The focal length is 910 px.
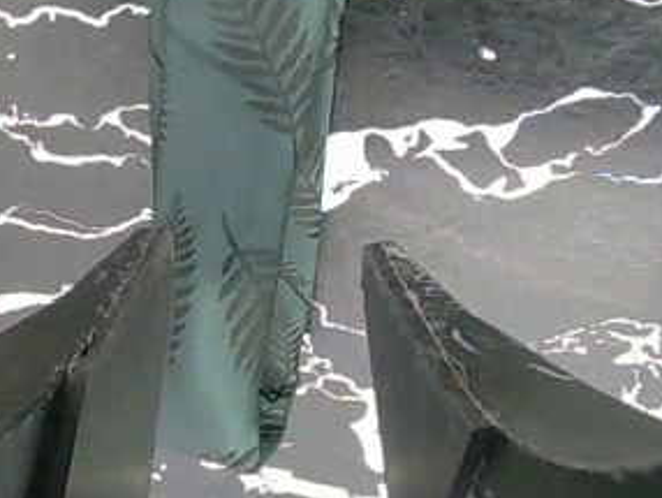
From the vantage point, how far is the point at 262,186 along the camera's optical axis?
17.8 cm

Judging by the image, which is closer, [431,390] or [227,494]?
[431,390]

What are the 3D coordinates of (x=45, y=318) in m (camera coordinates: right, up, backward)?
(-0.032, -0.008, -0.102)

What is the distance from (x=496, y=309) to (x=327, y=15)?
0.083 m

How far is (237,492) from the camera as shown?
262 mm

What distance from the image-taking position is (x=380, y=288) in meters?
0.134

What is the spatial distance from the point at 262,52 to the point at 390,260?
0.174 feet

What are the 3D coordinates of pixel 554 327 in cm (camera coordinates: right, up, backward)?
(5.0, -1.7, -21.1)

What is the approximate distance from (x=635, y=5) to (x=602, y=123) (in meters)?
0.025

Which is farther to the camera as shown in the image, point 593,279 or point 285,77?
point 593,279

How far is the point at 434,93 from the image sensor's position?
182 millimetres

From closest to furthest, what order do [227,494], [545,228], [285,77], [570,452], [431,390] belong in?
[570,452]
[431,390]
[285,77]
[545,228]
[227,494]

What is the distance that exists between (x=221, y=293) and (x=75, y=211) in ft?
0.159

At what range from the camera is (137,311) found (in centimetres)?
10.9

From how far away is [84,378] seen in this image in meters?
0.085

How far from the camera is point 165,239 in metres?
0.141

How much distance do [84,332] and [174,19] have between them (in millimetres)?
82

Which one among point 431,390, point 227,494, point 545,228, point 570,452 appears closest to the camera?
point 570,452

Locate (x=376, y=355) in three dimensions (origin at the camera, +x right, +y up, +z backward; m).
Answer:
(0.007, -0.016, -0.139)

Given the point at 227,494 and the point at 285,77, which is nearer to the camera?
the point at 285,77

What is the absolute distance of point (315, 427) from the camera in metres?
0.242

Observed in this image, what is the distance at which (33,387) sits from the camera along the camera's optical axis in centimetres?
8.3

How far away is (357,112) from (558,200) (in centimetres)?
4.6
